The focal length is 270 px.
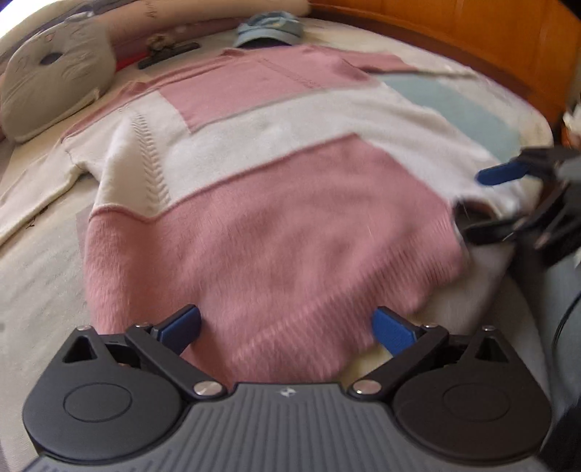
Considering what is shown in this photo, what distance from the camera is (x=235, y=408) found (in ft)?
0.17

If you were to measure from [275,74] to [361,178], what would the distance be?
0.25 m

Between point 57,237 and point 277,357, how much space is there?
225 millimetres

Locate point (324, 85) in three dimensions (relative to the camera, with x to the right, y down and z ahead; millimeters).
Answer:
(50, -214, 317)

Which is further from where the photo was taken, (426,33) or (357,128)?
(426,33)

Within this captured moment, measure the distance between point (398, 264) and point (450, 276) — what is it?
4.2 centimetres

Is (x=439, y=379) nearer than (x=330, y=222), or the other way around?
(x=439, y=379)

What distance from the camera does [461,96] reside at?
1.154 ft

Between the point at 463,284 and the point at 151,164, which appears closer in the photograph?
the point at 463,284

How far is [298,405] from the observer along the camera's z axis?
0.05 meters

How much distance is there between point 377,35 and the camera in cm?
62.5

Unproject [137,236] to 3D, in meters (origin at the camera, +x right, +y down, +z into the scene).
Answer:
(-0.102, -0.006, 0.164)

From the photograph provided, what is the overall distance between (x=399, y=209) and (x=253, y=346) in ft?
0.46

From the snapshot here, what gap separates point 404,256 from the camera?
166 millimetres

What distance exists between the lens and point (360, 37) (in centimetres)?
57.3

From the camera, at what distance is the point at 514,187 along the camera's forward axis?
0.22 meters

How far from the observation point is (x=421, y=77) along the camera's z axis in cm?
38.4
